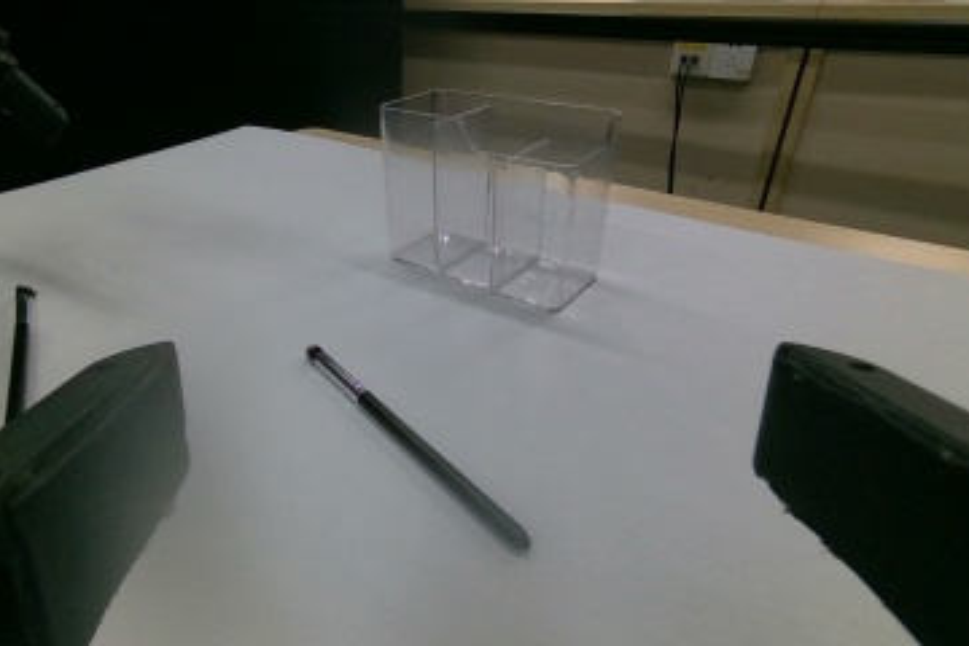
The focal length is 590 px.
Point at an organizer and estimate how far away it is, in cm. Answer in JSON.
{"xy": [499, 160], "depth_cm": 30.6}
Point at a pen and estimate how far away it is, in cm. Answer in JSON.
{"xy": [485, 510], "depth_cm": 21.0}
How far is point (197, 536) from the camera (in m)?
0.210
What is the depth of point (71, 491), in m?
0.057
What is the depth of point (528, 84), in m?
1.578
